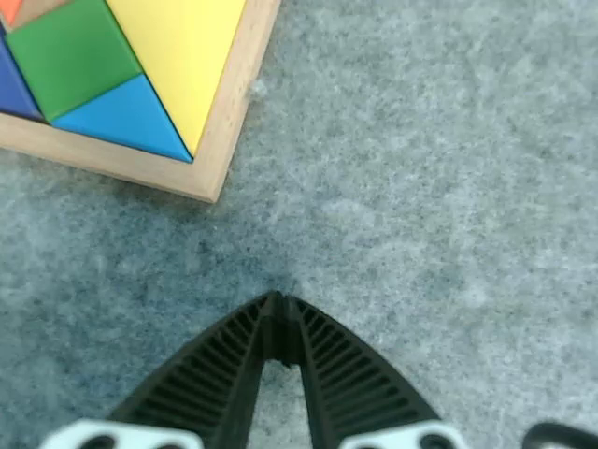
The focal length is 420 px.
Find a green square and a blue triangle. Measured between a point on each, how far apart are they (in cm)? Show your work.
Green square: at (73, 55), depth ≈ 13.4 cm
Blue triangle: at (127, 116), depth ≈ 13.1 cm
Offset across the image ≈ 2.7 cm
Depth offset = 13.4 - 13.1 = 0.3 cm
Total distance = sqrt(offset across the image^2 + depth offset^2) = sqrt(2.7^2 + 0.3^2) = 2.7 cm
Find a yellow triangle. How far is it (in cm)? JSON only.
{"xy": [179, 37], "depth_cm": 13.6}
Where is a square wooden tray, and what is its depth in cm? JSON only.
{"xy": [198, 180], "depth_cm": 13.0}
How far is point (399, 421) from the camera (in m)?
0.08
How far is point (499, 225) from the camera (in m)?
0.14
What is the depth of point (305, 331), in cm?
10.6
